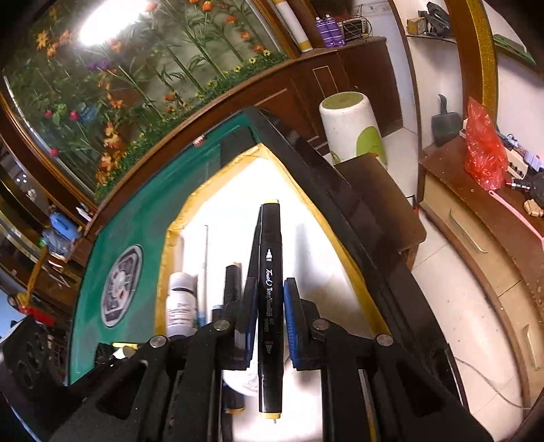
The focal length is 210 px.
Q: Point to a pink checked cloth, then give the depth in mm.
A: I can't tell, because I don't see any pink checked cloth.
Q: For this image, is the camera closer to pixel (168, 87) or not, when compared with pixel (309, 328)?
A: No.
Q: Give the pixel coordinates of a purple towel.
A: This photo doesn't show any purple towel.
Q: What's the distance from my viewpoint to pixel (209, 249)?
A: The distance between the lens and pixel (209, 249) is 252 millimeters.
